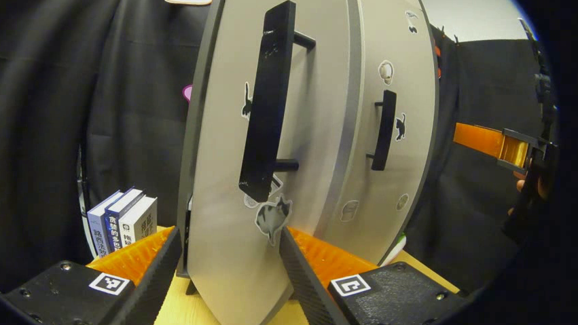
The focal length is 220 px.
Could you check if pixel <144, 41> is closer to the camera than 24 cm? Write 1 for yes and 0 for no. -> 0
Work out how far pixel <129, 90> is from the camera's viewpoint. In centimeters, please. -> 52.1 cm
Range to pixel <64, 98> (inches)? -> 11.7 in
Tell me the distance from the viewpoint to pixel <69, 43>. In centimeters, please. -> 24.5 cm
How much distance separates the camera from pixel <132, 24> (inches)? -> 17.3 in
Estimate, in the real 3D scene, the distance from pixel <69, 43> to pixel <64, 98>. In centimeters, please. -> 17.5 cm
